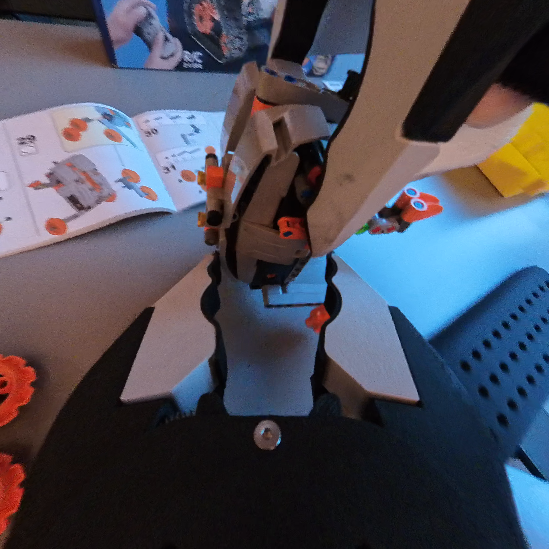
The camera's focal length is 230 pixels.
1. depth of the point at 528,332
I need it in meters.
0.245 meters, roughly.
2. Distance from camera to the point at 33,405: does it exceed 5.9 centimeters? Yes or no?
yes
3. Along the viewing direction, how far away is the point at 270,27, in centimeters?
29.2 centimeters.
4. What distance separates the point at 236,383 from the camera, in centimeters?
Around 16.8 centimeters.
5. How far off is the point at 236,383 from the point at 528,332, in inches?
My estimate is 12.1 inches.
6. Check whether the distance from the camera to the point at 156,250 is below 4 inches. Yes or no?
no
